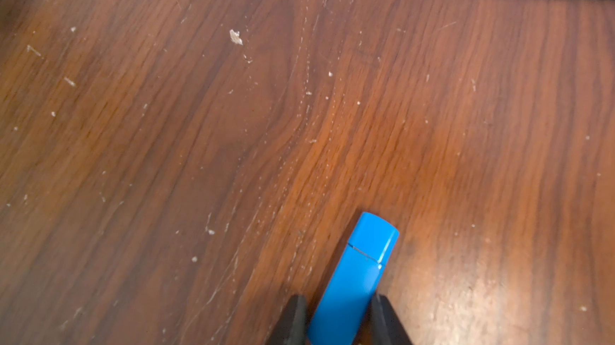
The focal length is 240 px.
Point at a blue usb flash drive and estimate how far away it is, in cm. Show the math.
Location: (352, 286)
Edges: (330, 280), (370, 297)
Size in the image = √((370 - 330)² + (297 - 280)²) = 43 px
Real size ≈ 1.6 cm
Depth = focal length · real size / size in the image = 240 · 1.6 / 43 = 8.9 cm
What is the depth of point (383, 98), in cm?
11.8
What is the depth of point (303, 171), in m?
0.110
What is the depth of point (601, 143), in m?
0.110
